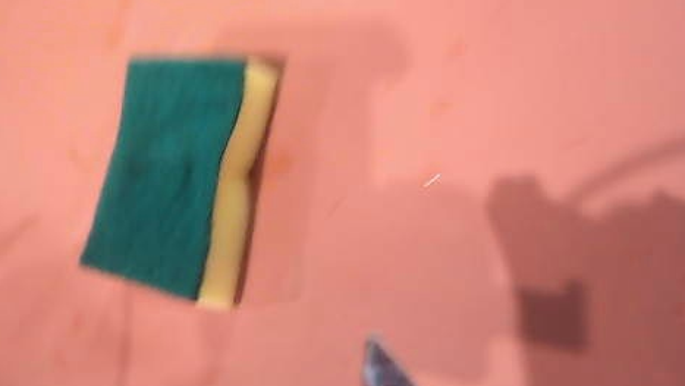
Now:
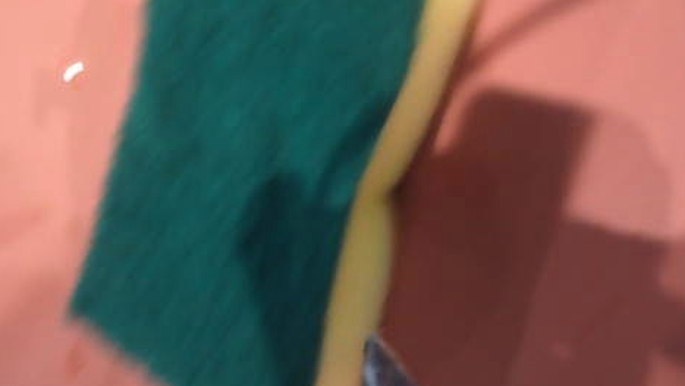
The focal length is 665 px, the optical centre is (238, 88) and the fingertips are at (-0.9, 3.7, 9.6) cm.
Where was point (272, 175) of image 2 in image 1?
[186, 163]
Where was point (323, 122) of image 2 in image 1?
[207, 134]
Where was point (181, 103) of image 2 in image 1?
[142, 140]
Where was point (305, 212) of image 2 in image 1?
[201, 175]
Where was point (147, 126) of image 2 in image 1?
[126, 153]
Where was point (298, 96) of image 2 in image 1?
[196, 125]
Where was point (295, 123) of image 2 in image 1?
[196, 138]
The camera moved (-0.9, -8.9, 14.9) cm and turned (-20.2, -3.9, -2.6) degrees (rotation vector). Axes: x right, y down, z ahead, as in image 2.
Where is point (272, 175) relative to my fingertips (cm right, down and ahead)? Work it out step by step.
Same point in image 1: (186, 163)
Lens distortion: small
Corrected for the turn = (186, 163) rotated by (20.2, 3.9, 2.6) degrees = (233, -76)
Parallax in y = -76 − 175 = -251 px
Pixels from centre = -76 − 88 = -164 px
Depth = (focal length × move down − pixels from centre × move ahead) ÷ parallax = (665 × (-8.9) − (-164) × 14.9) ÷ (-251) = (-5918.5 − (-2443.6)) ÷ (-251) = -3474.9 ÷ (-251) = 13.8 cm
Right of the camera = (x − centre x) × depth ÷ focal length = (272 − 238) × 13.8 ÷ 665 = 0.7 cm
Down from the camera = (y − centre y) × depth ÷ focal length = (175 − 88) × 13.8 ÷ 665 = 1.8 cm
From the fingertips = (right, down, depth) − fingertips = (0.7, 1.8, 13.8) − (-0.9, 3.7, 9.6) = (1.6, -1.9, 4.2) cm
Is that point where the fingertips would close? no
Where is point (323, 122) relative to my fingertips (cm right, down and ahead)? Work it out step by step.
Same point in image 1: (207, 134)
Lens distortion: small
Corrected for the turn = (207, 134) rotated by (20.2, 3.9, 2.6) degrees = (256, -106)
Parallax in y = -106 − 122 = -228 px
Pixels from centre = -106 − 88 = -194 px
Depth = (focal length × move down − pixels from centre × move ahead) ÷ parallax = (665 × (-8.9) − (-194) × 14.9) ÷ (-228) = (-5918.5 − (-2890.6)) ÷ (-228) = -3027.9 ÷ (-228) = 13.3 cm
Right of the camera = (x − centre x) × depth ÷ focal length = (323 − 238) × 13.3 ÷ 665 = 1.7 cm
Down from the camera = (y − centre y) × depth ÷ focal length = (122 − 88) × 13.3 ÷ 665 = 0.7 cm
From the fingertips = (right, down, depth) − fingertips = (1.7, 0.7, 13.3) − (-0.9, 3.7, 9.6) = (2.6, -3.0, 3.7) cm
Is that point where the fingertips would close? no
